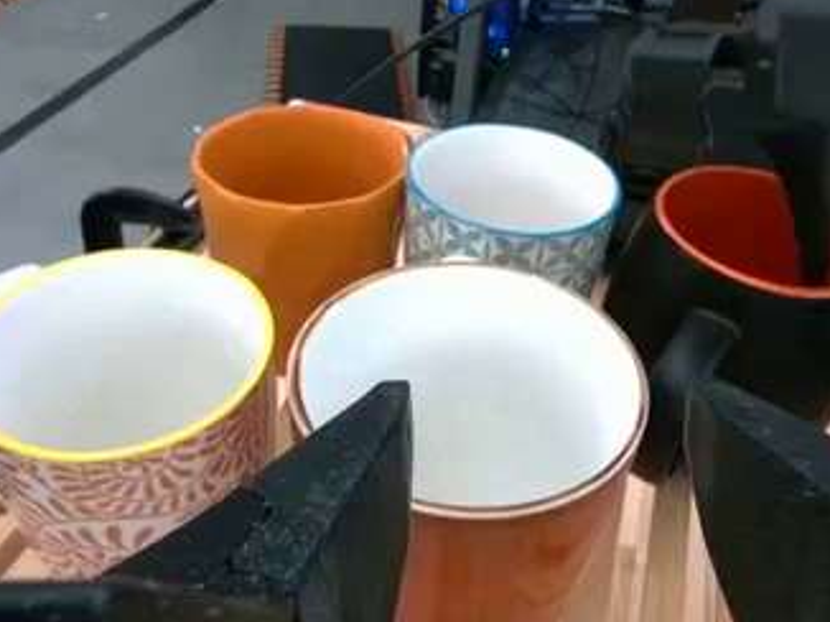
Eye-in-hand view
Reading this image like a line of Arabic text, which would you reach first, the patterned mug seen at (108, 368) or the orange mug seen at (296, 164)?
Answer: the orange mug
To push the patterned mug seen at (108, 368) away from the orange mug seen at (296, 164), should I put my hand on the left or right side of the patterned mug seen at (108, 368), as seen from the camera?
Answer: right
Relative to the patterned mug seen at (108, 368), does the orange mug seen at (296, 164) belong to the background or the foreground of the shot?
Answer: the background
